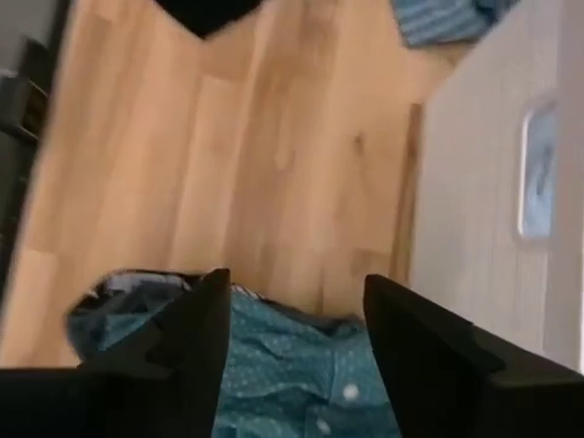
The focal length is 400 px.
Say which is more distant from the camera: the teal garment at pixel (286,366) or the spot at pixel (65,63). Reply in plain English. Probably the spot at pixel (65,63).
Camera-to-spot at pixel (460,71) range? Reply in plain English. Estimated at 36.2 centimetres.
Quick one: the spot at pixel (466,271) nearer the lens than the spot at pixel (309,248)? (Y/N) Y
The teal garment at pixel (286,366) to the spot at pixel (368,67), how far? Reply in plain English. About 31.9 centimetres, straight-line.
The spot at pixel (368,67) — depth? Reply in plain English. Maybe 43.3 centimetres.
Has the spot at pixel (157,225) got more than 60 centimetres of space between it and the camera? (Y/N) N
Estimate the true distance between the spot at pixel (364,203) and the spot at pixel (65,63). Reply in plain English. I'd say 33.4 centimetres.
